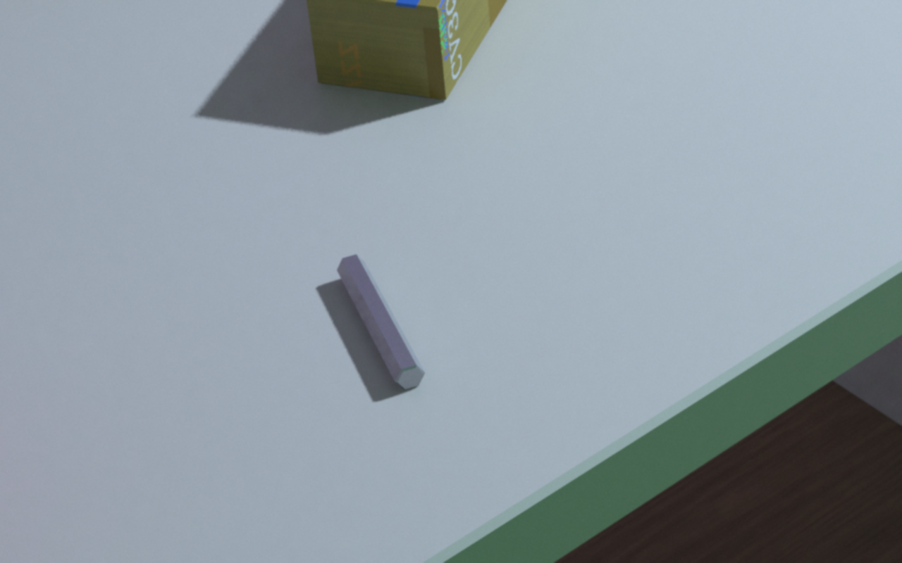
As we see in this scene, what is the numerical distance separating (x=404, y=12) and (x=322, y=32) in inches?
1.30

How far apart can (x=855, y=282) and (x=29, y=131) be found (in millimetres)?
284

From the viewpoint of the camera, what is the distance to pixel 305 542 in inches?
20.94

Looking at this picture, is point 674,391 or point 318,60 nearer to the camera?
point 674,391

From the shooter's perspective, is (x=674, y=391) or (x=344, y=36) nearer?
(x=674, y=391)

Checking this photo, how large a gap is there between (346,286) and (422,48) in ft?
0.355

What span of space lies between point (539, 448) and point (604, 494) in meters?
0.023

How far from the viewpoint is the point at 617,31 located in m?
0.715

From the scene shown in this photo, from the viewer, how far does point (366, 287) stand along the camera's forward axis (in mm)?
601

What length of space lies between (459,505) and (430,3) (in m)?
0.199

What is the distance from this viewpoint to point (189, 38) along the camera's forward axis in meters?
0.733

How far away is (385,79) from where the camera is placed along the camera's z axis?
2.268 ft

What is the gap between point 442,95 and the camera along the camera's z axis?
2.254ft

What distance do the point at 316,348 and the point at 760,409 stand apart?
0.427 feet

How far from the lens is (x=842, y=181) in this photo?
636 millimetres

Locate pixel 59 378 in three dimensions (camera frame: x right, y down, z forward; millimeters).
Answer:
(-114, 28, 591)

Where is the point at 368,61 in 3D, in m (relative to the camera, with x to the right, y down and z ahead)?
(-0.028, -0.075, 0.689)

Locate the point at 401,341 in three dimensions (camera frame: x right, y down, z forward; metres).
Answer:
(-0.014, 0.017, 0.580)

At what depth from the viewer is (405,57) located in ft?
2.239

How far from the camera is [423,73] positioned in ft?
2.244
